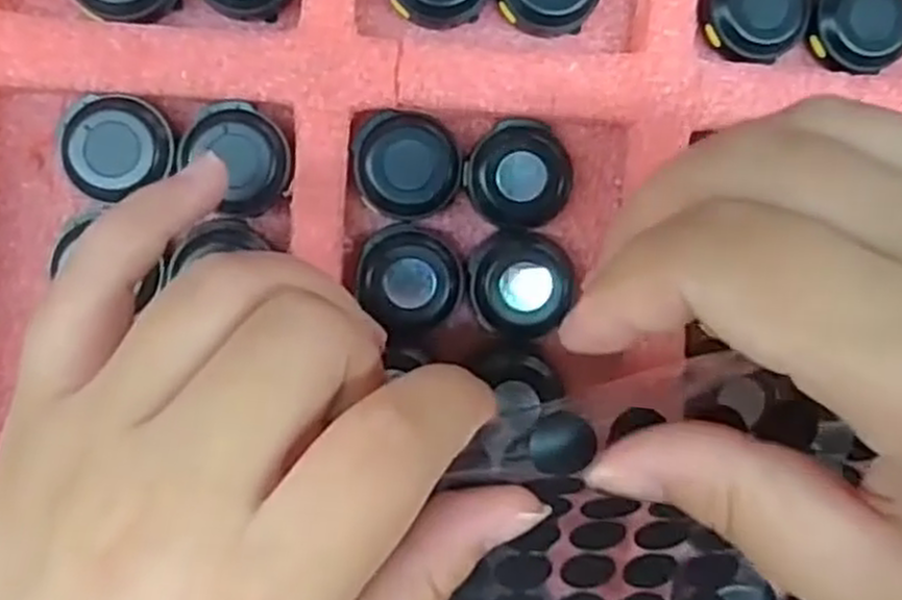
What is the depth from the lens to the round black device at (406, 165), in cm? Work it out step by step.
Edge pixels: (406, 111), (406, 220)
Physical size across the line of sight ≈ 3.1 cm
Size in the image = 220 - 111 = 109 px
Focal length ≈ 830 px
Depth = focal length · physical size / size in the image = 830 · 3.1 / 109 = 23.6 cm
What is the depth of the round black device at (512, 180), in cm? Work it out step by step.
Edge pixels: (518, 118), (518, 229)
Physical size across the line of sight ≈ 3.2 cm
Size in the image = 229 - 118 = 111 px
Depth = focal length · physical size / size in the image = 830 · 3.2 / 111 = 23.9 cm
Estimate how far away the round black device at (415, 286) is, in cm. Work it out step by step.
Edge pixels: (408, 224), (408, 334)
Physical size across the line of sight ≈ 3.1 cm
Size in the image = 334 - 224 = 110 px
Depth = focal length · physical size / size in the image = 830 · 3.1 / 110 = 23.4 cm
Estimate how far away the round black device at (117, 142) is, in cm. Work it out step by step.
Edge pixels: (59, 148), (174, 148)
Physical size across the line of sight ≈ 3.1 cm
Size in the image = 174 - 59 = 115 px
Depth = focal length · physical size / size in the image = 830 · 3.1 / 115 = 22.4 cm
